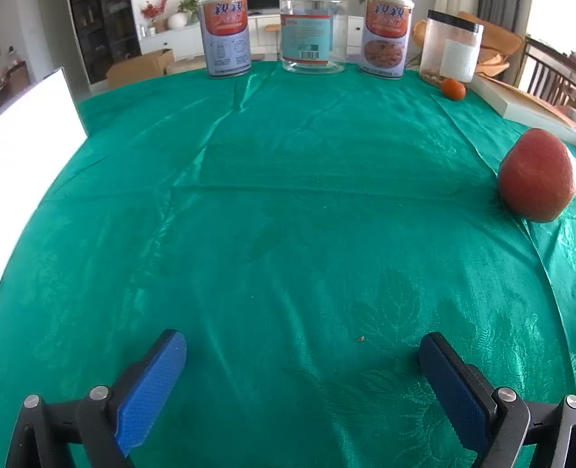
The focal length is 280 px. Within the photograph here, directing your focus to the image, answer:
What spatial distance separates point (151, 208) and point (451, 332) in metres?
0.181

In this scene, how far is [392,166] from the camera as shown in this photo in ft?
0.591

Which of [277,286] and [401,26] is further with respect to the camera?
[401,26]

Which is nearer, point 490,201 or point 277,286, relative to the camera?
point 277,286

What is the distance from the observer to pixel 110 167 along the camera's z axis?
0.655ft

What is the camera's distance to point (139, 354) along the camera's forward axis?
0.104m

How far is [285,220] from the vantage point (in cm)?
15.0

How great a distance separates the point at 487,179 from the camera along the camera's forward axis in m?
0.174

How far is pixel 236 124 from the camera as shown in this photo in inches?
8.82

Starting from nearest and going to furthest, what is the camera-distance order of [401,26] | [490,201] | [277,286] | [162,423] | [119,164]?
1. [162,423]
2. [277,286]
3. [490,201]
4. [119,164]
5. [401,26]

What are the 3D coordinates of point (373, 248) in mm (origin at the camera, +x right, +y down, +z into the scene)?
(43, 7, 136)

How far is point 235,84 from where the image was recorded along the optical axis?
0.294 meters

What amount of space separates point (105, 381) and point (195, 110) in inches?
9.68

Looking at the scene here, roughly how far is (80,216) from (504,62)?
208.7 cm

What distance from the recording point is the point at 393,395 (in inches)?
3.56

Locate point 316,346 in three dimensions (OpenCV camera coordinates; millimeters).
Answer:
(11, 45, 106)

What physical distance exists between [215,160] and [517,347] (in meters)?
0.218

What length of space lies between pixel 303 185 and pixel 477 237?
11.1 centimetres

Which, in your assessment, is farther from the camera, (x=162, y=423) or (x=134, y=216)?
(x=134, y=216)

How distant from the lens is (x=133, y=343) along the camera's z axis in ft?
0.351

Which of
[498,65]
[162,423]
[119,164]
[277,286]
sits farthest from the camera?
[498,65]

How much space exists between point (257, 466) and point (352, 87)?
0.332 metres

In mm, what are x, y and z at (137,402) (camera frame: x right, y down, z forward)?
(-47, 50, 65)
